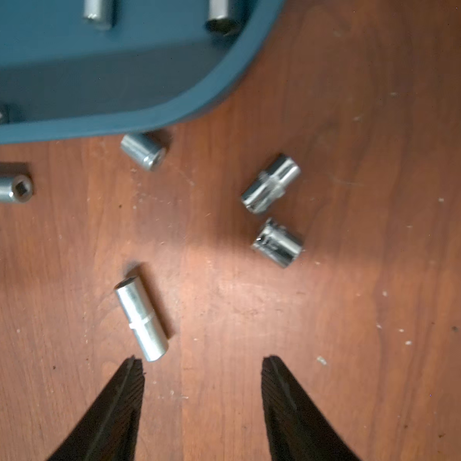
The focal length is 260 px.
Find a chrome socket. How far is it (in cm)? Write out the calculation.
Pixel: (276, 242)
Opposite edges: (259, 231), (297, 256)
Size in pixels = sqrt((297 - 259)^2 + (256 - 231)^2) = 45 px
True size ≈ 2.2 cm
Depth = focal length * true size / size in pixels = 260 * 2.2 / 45 = 12.7 cm
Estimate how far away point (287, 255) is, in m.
0.129
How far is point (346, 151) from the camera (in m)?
0.129
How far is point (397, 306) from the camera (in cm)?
14.2
